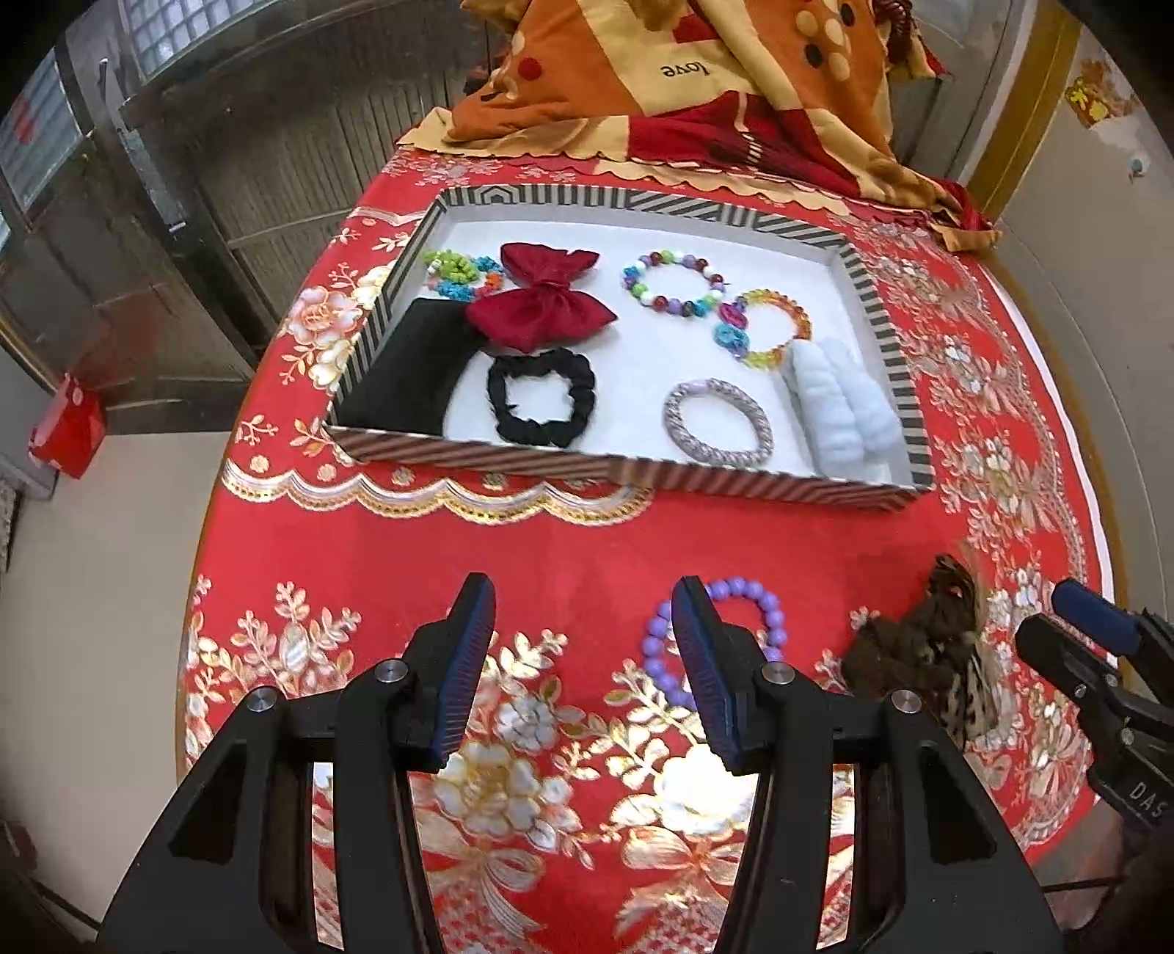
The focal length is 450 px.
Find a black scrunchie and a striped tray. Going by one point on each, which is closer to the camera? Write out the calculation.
Black scrunchie: at (564, 362), depth ~ 24.8 cm
Striped tray: at (365, 445), depth ~ 21.4 cm
Compare the depths: 21.4 < 24.8
Answer: striped tray
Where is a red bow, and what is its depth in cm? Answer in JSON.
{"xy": [523, 319], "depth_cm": 24.4}
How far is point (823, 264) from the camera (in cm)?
31.1
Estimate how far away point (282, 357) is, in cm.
25.3
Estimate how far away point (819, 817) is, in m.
0.044
